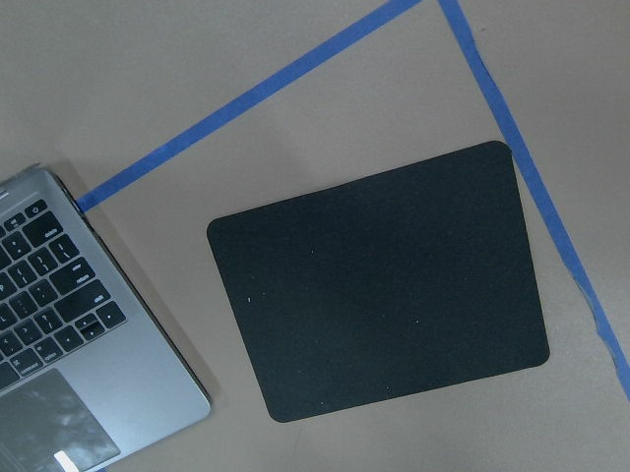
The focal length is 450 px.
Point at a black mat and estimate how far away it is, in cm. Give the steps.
Location: (384, 280)
Edge pixels: (238, 322), (530, 249)
Size in pixels = √((530 - 238)² + (322 - 249)²) = 301 px
Physical size ≈ 20.8 cm
Distance from the camera = focal length · physical size / size in pixels = 450 · 20.8 / 301 = 31.1 cm
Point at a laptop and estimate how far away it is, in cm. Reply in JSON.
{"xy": [69, 344], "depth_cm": 33.3}
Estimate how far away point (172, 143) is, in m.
0.30
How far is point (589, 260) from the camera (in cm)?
30.3
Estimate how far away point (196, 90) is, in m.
0.29
